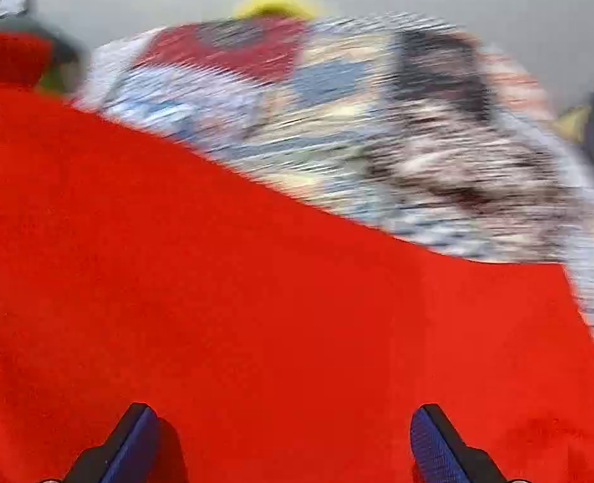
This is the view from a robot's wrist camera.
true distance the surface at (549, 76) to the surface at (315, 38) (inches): 40.6
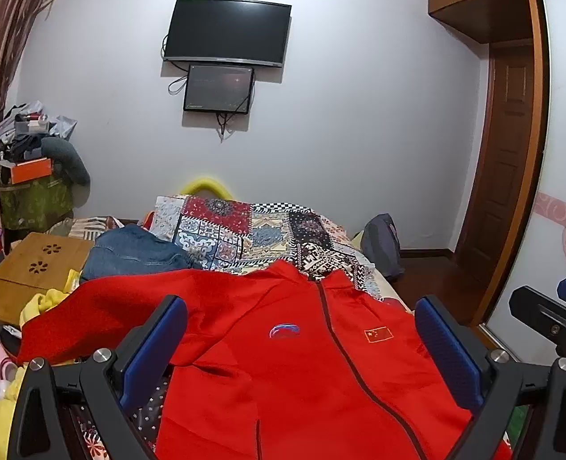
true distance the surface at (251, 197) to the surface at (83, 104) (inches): 53.5
